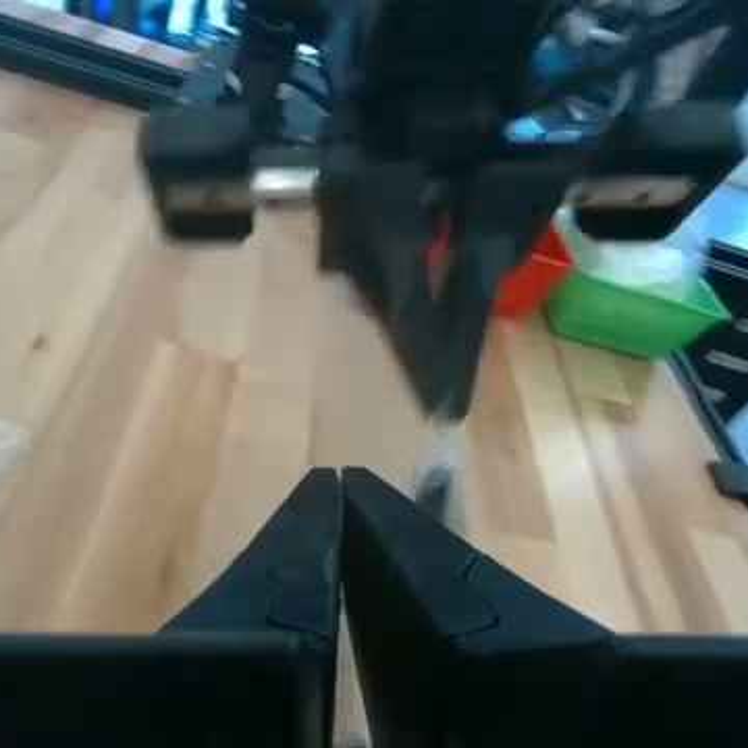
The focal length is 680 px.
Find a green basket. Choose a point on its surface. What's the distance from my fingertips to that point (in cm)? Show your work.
Where the fingertips would meet: at (349, 497), depth ≈ 11.0 cm
Green basket: at (603, 312), depth ≈ 47.3 cm
Forward = object depth - fingertip depth = 47.3 - 11.0 = 36.3 cm
Right of the fingertips ≈ 21.4 cm
Down from the fingertips ≈ -6.7 cm
Straight-line distance = √(forward² + right² + down²) = √(36.3² + 21.4² + (-6.7)²) = 42.7 cm
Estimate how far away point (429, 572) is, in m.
0.070
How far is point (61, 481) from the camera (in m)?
0.287
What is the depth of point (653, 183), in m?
0.217
